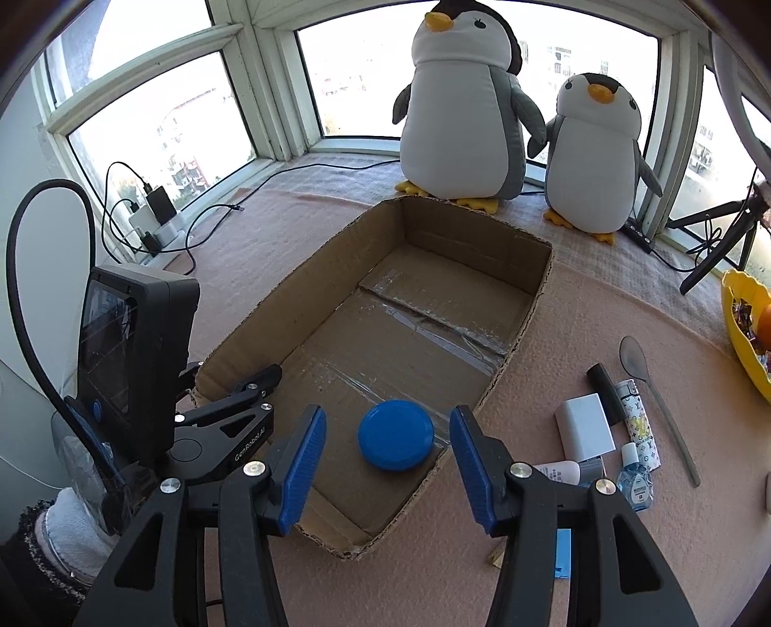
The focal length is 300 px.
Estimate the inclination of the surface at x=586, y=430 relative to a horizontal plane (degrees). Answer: 1
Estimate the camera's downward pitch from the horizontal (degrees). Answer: 50
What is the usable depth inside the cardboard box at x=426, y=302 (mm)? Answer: 56
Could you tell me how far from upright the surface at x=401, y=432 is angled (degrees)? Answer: 85
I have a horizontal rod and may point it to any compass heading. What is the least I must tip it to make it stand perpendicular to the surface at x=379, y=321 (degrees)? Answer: 89
